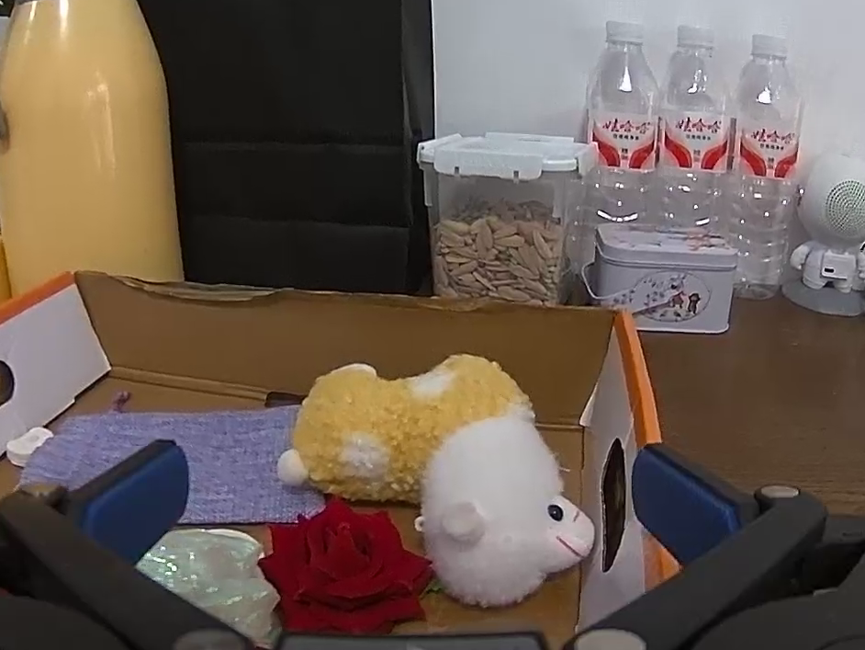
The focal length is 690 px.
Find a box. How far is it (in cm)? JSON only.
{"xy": [674, 279], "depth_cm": 47.1}
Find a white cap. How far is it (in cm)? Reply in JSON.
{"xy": [618, 30], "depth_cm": 52.0}
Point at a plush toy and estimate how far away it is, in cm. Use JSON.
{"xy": [449, 437], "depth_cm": 26.7}
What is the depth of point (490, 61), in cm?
58.1
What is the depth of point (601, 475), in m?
0.272
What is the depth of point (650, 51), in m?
0.545
